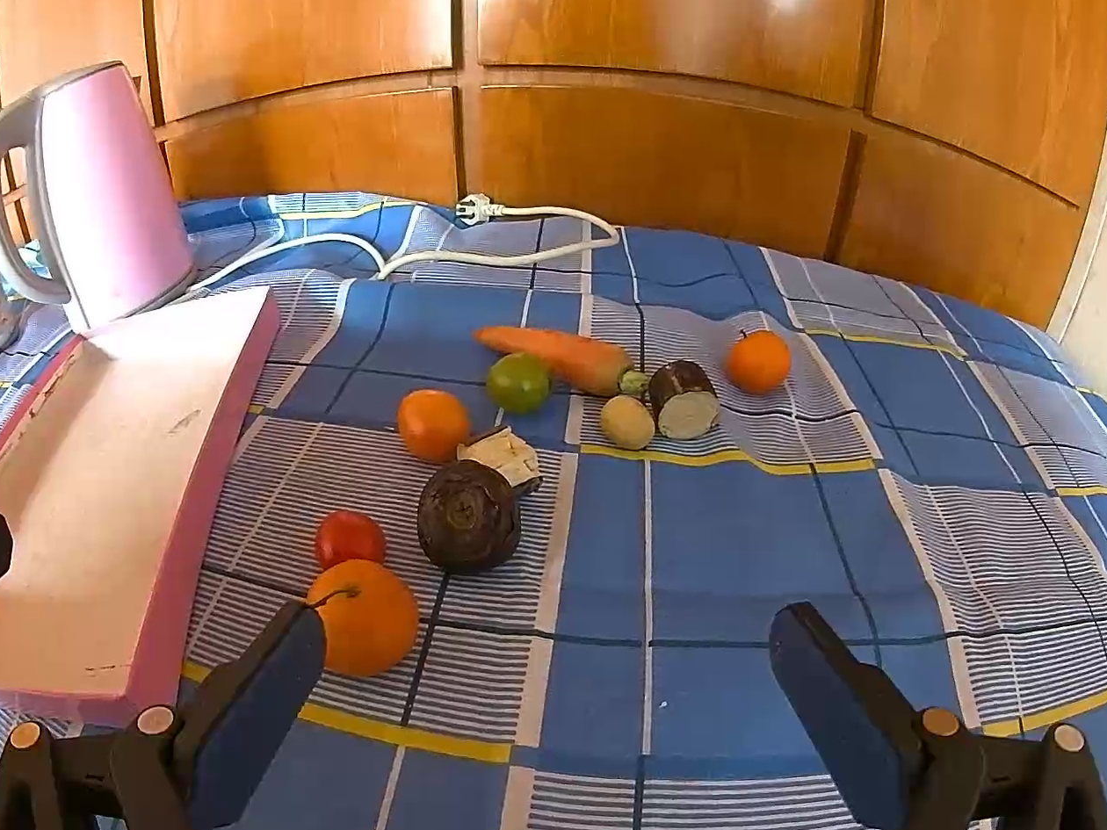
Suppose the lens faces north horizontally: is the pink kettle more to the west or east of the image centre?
west

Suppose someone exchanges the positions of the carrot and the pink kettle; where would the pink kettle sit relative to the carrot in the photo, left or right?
right

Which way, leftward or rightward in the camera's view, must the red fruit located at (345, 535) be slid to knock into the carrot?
rightward

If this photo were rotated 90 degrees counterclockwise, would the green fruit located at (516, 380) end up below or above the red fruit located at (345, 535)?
above

